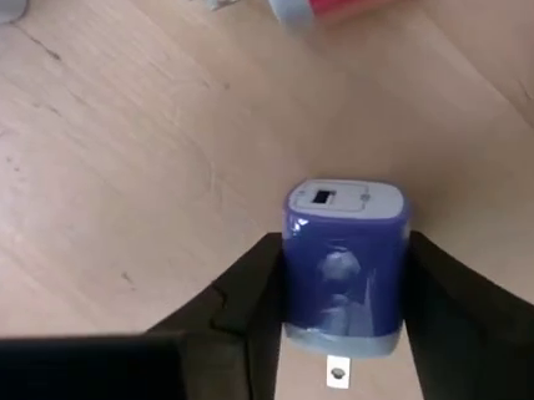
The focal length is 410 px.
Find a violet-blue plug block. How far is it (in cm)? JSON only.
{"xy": [347, 216], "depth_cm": 8.4}
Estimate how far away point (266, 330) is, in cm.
7.4
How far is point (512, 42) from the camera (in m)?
0.092
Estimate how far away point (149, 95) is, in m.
0.107
